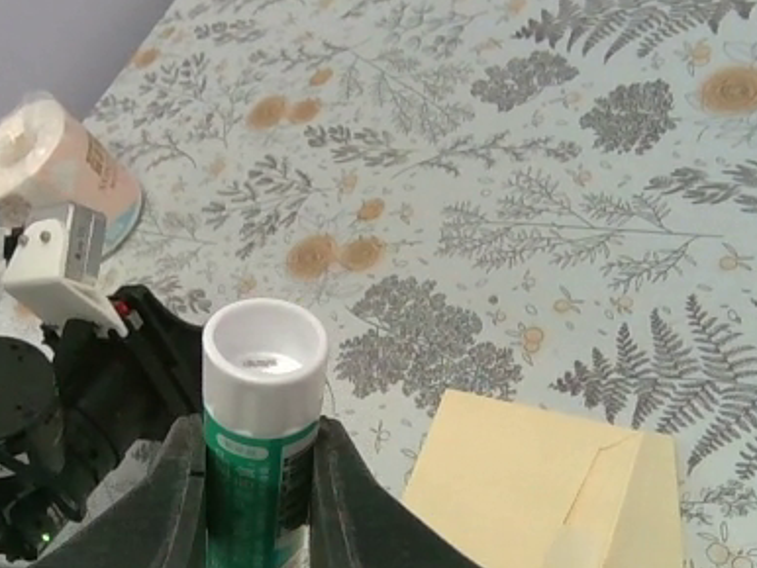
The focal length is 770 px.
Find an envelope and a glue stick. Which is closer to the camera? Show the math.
Envelope: pixel (540, 494), depth: about 39.9 cm
Glue stick: pixel (265, 347), depth: about 11.8 cm
Comparison: 11.8 < 39.9
Answer: glue stick
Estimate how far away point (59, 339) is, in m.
0.440
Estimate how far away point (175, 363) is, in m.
0.442
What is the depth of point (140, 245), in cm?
66.3
